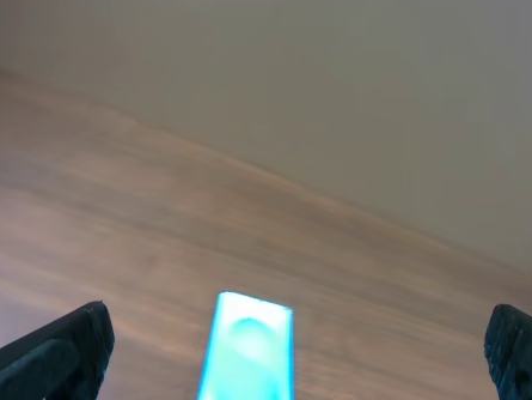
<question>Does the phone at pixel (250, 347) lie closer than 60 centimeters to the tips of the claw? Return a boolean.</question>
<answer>true</answer>
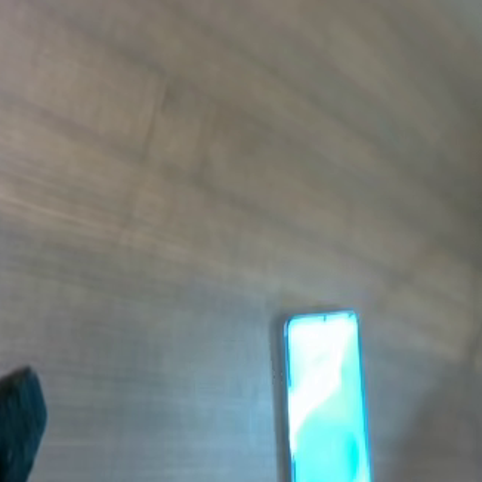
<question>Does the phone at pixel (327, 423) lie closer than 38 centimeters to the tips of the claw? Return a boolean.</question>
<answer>true</answer>
